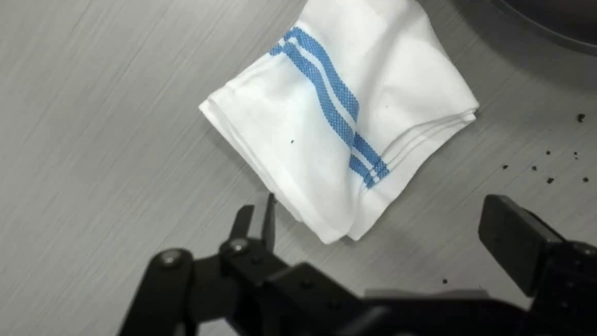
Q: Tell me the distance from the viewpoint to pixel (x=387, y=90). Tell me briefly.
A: That's 272 millimeters.
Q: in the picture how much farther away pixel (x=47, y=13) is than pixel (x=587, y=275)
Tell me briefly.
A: Pixel (x=47, y=13) is farther by 177 millimeters.
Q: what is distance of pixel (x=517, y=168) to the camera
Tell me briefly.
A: Close to 297 millimeters.
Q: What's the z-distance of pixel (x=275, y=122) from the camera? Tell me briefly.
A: Around 286 millimeters.
